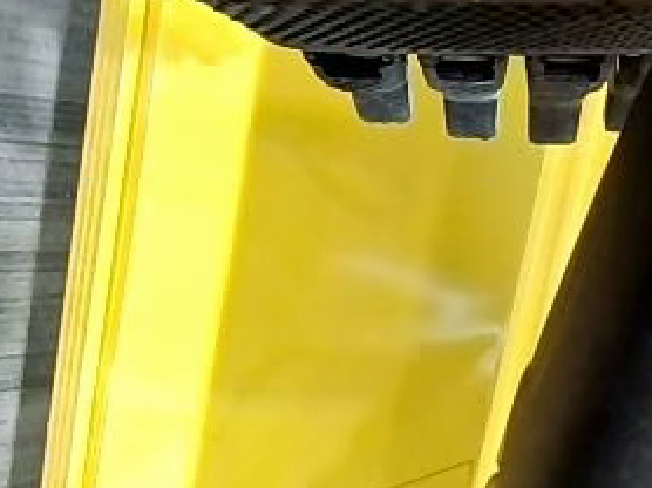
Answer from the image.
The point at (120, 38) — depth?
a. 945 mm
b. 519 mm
b
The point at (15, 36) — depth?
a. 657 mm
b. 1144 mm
a
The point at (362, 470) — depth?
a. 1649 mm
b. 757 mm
b
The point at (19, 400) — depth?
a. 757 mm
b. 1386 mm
a
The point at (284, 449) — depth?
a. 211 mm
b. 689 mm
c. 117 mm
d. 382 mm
b
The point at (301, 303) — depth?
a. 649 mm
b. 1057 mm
a
